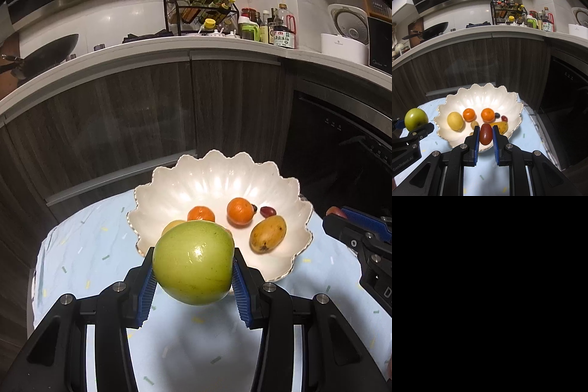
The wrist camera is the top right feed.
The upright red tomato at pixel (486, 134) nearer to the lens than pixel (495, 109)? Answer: yes
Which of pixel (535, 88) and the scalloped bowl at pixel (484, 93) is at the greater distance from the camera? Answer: pixel (535, 88)
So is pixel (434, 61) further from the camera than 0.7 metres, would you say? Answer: no
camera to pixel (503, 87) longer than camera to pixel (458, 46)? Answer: no
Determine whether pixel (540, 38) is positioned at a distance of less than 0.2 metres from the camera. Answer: no
